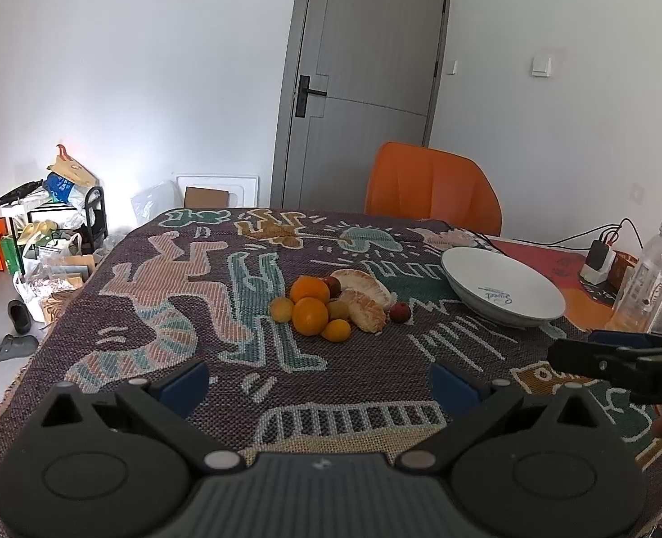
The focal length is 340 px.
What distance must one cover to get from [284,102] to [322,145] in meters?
0.32

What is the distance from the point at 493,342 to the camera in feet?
1.17

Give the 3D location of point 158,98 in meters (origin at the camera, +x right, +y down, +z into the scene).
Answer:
(-0.910, -0.920, 1.447)

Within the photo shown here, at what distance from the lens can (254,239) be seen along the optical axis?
0.52 meters

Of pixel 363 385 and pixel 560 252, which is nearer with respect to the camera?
pixel 363 385

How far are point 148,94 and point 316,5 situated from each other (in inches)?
39.84

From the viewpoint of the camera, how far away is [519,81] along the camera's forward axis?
108.9 cm

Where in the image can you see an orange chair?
[433, 187]

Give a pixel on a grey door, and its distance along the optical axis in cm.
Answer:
[361,90], 166.4 cm

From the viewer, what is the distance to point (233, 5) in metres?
1.29

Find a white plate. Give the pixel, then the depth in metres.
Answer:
(503, 288), 0.485 metres

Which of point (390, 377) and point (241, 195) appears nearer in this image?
point (390, 377)

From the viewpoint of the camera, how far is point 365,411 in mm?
253

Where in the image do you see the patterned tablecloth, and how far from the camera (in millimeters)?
(154, 306), 327 millimeters

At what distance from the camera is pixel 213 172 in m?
1.71

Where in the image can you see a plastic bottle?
[649,283]

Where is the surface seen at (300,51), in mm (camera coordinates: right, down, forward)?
(-152, -1149, 1497)

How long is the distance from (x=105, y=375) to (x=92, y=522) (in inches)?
10.06

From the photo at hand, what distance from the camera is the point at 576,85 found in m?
0.81

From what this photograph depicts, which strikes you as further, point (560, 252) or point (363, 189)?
point (363, 189)

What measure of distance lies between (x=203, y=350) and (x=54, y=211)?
1.83 meters

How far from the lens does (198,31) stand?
1324mm
